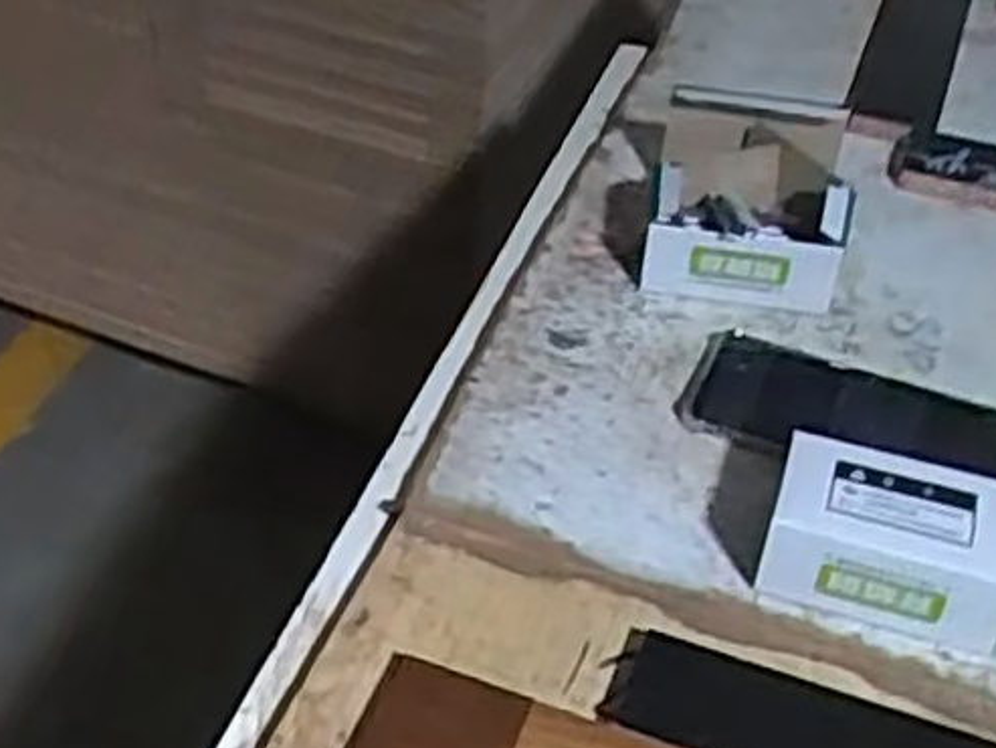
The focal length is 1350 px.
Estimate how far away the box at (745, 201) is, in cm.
81.1
